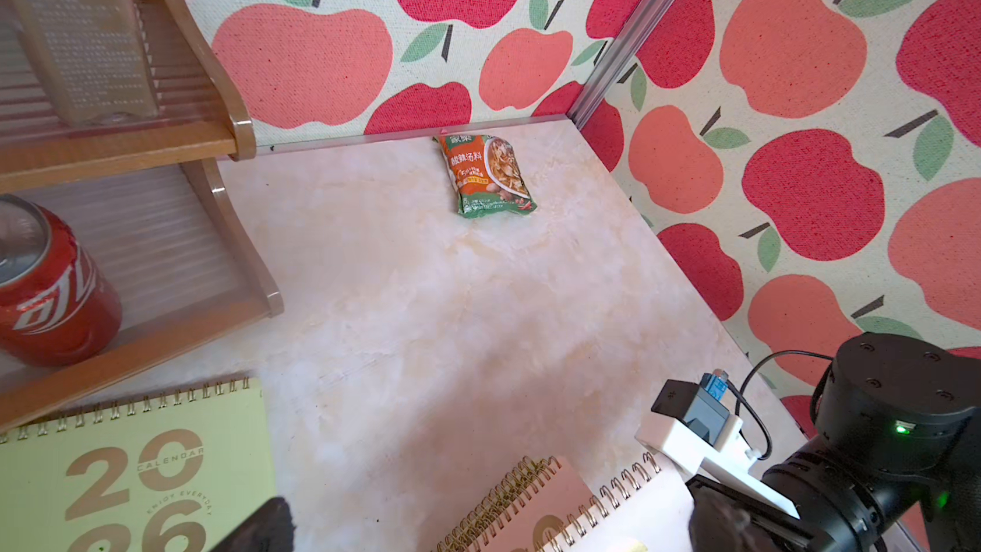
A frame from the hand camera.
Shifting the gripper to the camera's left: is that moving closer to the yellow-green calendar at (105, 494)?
yes

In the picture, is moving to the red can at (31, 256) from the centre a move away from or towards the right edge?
away from

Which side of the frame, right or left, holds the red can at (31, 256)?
left

